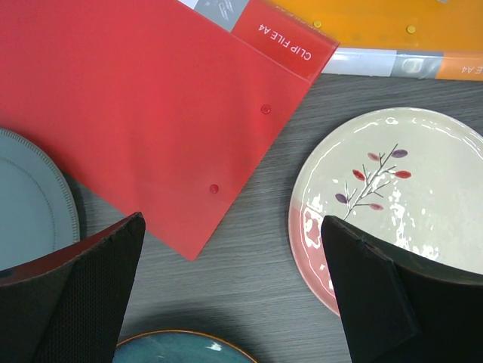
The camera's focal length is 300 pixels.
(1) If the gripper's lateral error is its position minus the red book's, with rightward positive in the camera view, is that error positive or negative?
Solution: positive
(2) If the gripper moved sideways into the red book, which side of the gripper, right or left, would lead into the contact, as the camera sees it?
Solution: left
